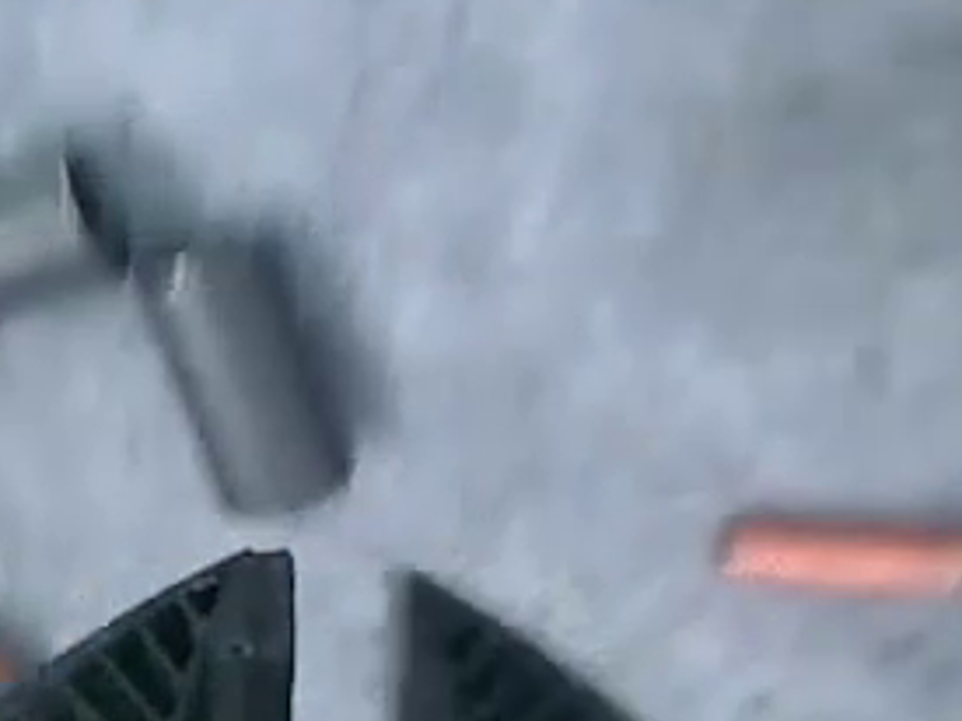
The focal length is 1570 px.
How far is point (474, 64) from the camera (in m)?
0.19
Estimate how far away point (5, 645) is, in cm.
21.6
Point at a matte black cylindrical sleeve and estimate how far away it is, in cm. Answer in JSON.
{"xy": [253, 379], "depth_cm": 18.7}
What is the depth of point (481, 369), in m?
0.20
